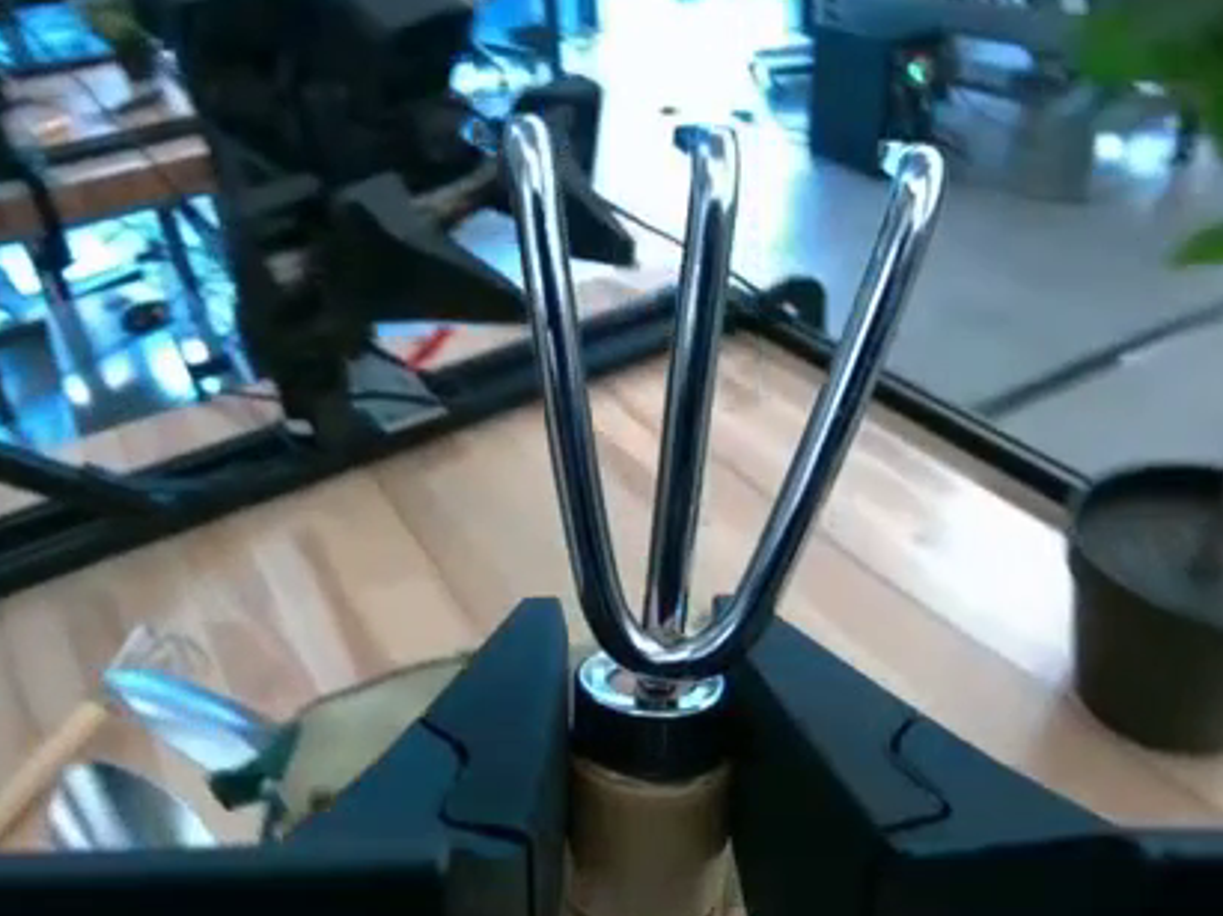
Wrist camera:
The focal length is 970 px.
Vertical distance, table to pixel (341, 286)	24.2 cm
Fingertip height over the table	31.0 cm
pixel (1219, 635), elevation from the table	9.4 cm
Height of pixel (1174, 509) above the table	8.5 cm
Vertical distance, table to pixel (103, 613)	0.0 cm
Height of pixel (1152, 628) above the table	8.5 cm
